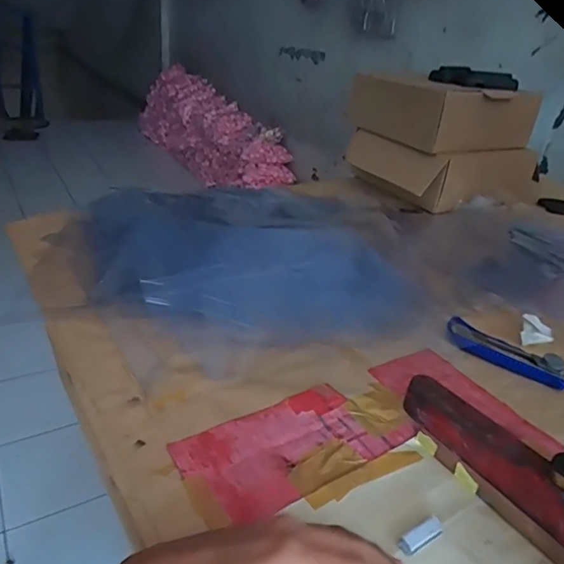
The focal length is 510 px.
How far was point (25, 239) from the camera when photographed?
0.688m

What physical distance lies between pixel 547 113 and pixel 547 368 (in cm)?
139.2

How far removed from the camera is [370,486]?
39.0cm

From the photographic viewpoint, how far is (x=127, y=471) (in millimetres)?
388

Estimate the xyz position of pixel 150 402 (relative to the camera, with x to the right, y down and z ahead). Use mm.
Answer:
(-115, 106, 443)

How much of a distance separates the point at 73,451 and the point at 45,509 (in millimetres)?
168

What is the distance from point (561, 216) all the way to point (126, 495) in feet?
3.038

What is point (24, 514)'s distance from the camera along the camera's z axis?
126.7 cm

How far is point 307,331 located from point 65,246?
1.153ft

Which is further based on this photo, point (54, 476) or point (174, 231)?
point (54, 476)

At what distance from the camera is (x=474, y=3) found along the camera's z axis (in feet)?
5.765

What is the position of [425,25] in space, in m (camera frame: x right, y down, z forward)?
(0.531, -0.952, 1.906)

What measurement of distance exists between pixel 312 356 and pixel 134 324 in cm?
18.4

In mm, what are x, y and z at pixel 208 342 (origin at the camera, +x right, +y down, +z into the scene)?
(-74, 61, 511)

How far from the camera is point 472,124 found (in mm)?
872

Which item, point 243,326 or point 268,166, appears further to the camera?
point 268,166

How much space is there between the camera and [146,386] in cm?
45.9

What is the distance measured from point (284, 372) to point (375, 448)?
0.117 metres

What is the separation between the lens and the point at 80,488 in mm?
1313

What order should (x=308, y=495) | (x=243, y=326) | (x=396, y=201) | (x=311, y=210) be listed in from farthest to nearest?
(x=396, y=201), (x=311, y=210), (x=243, y=326), (x=308, y=495)

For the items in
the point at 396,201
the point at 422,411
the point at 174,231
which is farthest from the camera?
the point at 396,201

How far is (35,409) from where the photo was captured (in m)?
1.541

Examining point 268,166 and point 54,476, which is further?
point 268,166
